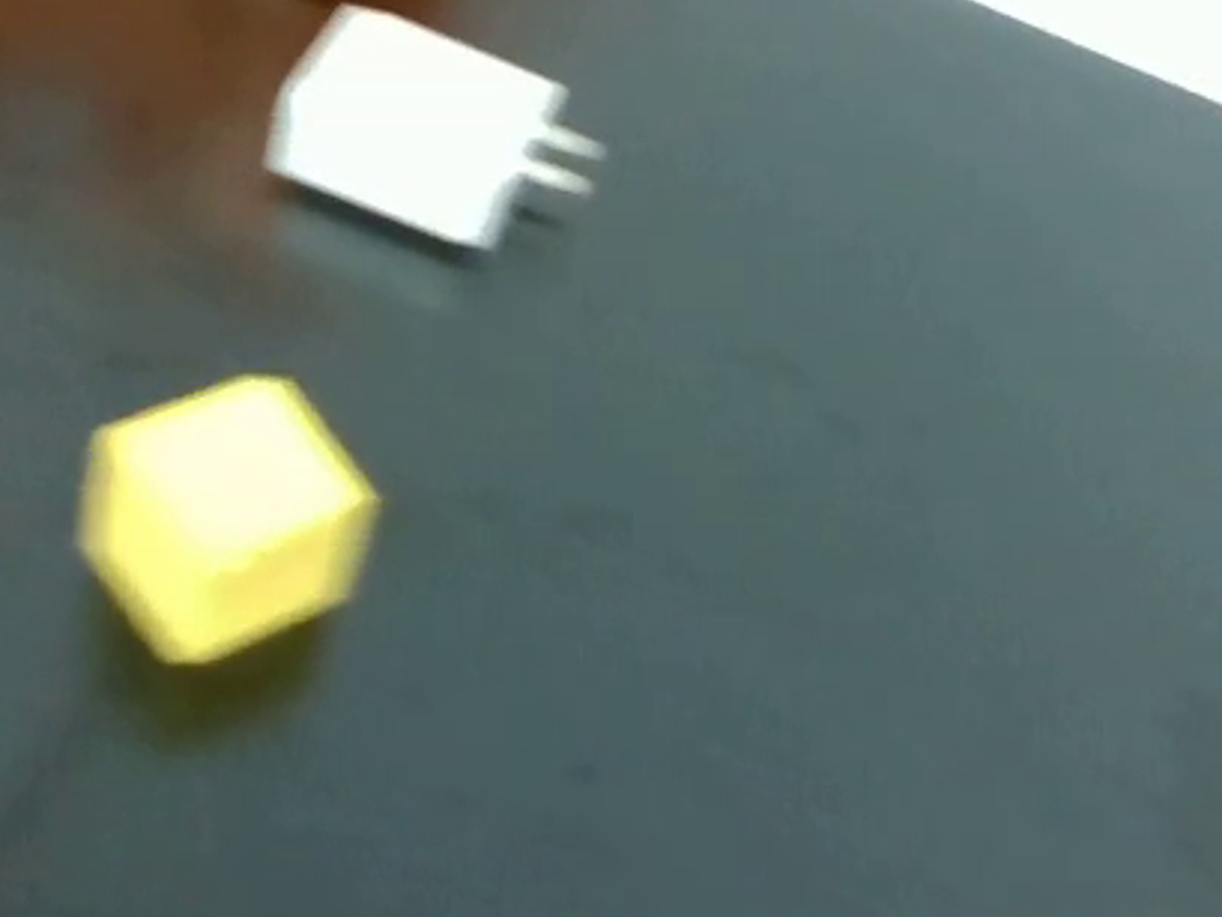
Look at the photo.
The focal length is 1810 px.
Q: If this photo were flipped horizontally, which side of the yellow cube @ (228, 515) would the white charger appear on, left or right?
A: left
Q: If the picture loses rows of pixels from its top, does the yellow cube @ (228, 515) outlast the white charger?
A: yes
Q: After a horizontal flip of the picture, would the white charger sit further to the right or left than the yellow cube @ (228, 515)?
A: left
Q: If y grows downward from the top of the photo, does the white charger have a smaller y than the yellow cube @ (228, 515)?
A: yes
